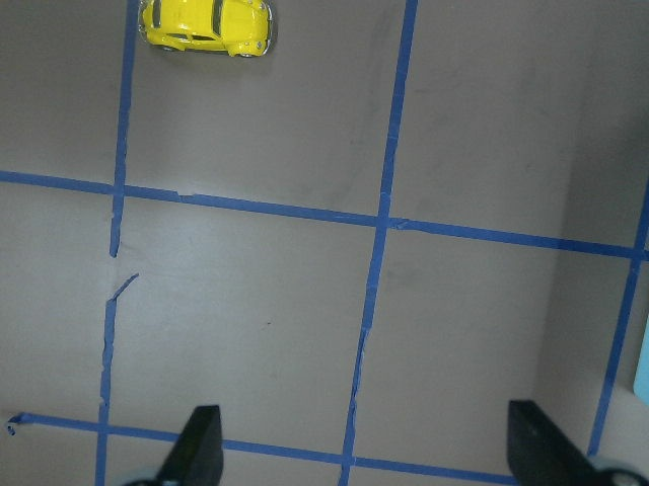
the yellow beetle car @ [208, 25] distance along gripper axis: 24.7 cm
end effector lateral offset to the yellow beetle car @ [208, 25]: 11.0 cm to the left
